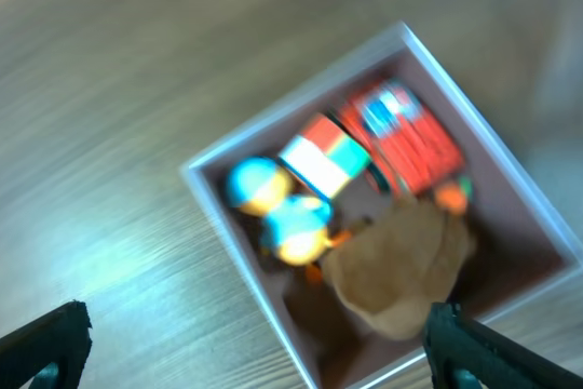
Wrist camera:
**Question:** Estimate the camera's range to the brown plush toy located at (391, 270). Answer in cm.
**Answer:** 24.9 cm

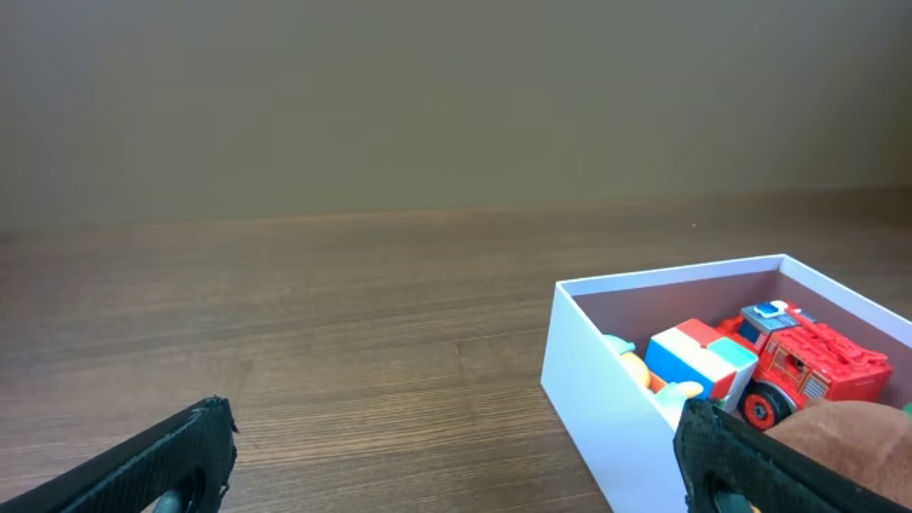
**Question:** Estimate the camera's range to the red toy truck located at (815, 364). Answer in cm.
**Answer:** 27.3 cm

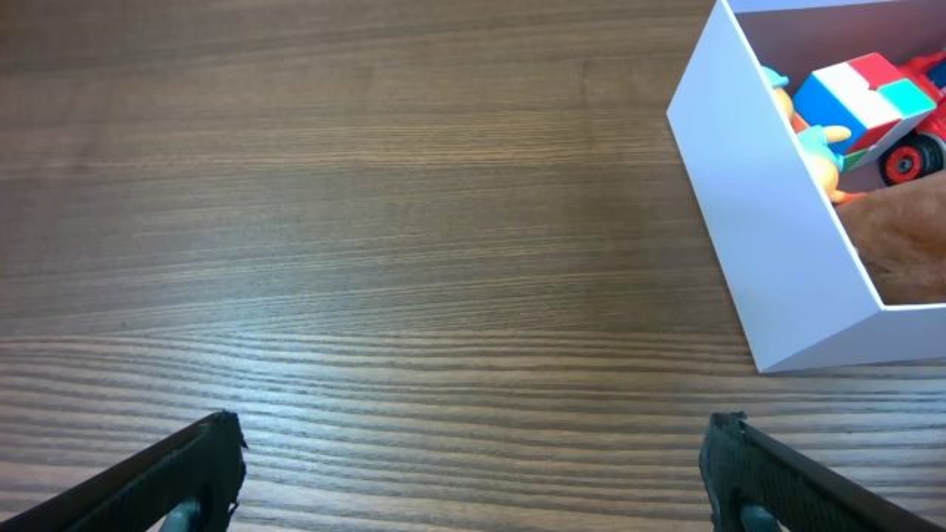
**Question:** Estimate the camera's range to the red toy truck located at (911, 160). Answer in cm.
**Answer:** 28.9 cm

